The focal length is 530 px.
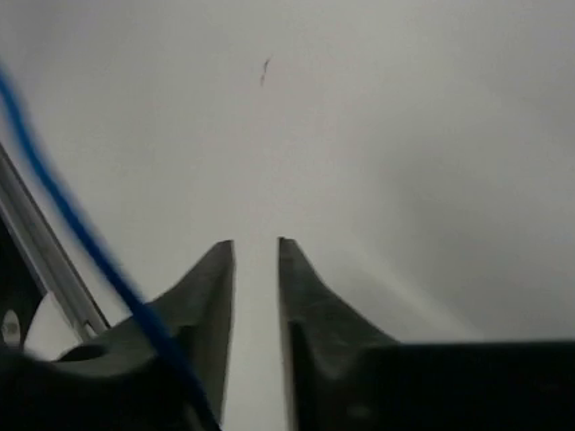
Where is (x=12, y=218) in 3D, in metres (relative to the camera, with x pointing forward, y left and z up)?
(0.440, 0.232, -0.002)

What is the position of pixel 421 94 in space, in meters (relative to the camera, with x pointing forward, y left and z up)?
(0.195, -0.049, 0.045)

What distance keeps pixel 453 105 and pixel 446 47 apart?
0.072 ft

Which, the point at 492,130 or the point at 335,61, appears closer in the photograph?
the point at 492,130

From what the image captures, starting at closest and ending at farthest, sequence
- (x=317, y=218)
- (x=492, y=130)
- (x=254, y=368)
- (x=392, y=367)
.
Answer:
(x=392, y=367) < (x=492, y=130) < (x=317, y=218) < (x=254, y=368)

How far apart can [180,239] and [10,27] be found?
0.33 meters

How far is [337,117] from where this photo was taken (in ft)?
0.72

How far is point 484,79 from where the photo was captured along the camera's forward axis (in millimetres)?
180

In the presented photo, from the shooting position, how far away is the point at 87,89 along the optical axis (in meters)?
0.37

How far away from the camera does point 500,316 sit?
0.17 metres

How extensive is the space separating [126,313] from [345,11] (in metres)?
0.22

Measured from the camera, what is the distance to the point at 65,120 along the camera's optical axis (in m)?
0.39

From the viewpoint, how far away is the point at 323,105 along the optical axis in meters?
0.23

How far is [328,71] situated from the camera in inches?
8.87

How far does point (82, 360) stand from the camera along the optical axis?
0.07 meters

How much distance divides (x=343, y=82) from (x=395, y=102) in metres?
0.03

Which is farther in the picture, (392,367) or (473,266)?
(473,266)
